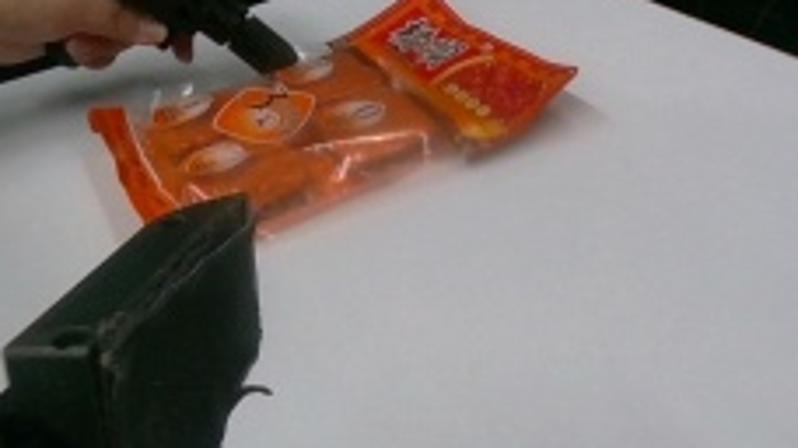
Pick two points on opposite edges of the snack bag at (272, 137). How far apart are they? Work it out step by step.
Physical size ≈ 24.9 cm
Endpoints: (126, 191), (517, 48)
Size in the image = √((517 - 126)² + (191 - 48)²) = 416 px
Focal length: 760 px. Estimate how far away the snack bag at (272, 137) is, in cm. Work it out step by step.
Depth = focal length × physical size / size in the image = 760 × 24.9 / 416 = 45.5 cm
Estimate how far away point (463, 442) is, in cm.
28.3
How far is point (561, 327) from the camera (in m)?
0.326
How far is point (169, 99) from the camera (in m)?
0.502
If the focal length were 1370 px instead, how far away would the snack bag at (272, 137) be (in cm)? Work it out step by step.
Depth = focal length × physical size / size in the image = 1370 × 24.9 / 416 = 82.0 cm
